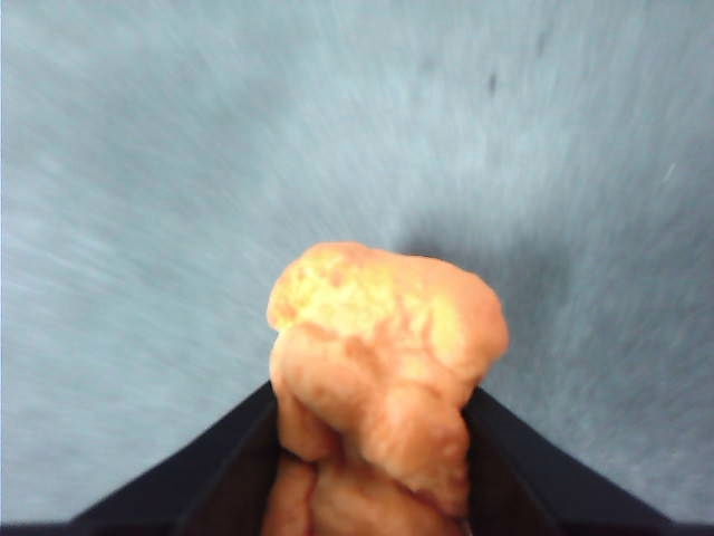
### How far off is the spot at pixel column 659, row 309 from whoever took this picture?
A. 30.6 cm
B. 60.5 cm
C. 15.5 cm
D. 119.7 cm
C

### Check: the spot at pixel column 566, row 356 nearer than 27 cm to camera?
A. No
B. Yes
B

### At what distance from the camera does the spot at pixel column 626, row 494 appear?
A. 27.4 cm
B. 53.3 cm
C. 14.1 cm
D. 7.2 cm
D

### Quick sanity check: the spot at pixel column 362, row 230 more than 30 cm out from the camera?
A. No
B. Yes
A

